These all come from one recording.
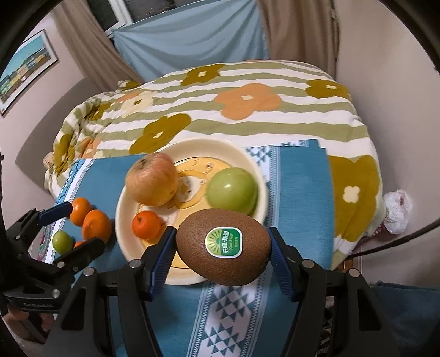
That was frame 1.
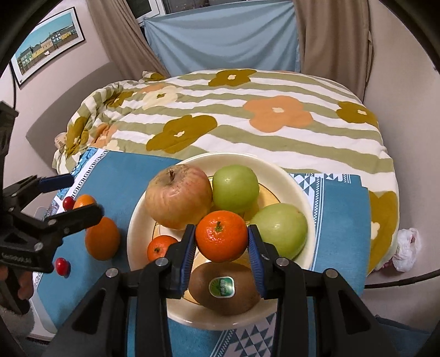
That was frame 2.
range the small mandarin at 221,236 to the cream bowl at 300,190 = 4.3 inches.
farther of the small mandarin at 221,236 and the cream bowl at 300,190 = The cream bowl.
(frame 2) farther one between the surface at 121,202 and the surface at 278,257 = The surface at 121,202.
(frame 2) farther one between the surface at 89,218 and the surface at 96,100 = The surface at 96,100.
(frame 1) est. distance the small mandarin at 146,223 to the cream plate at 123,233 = 1.7 inches.
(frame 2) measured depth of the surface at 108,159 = 13.2 inches.
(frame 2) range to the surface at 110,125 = 35.1 inches.
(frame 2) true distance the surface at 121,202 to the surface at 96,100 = 41.6 inches.
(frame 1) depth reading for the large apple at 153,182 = 7.1 inches.
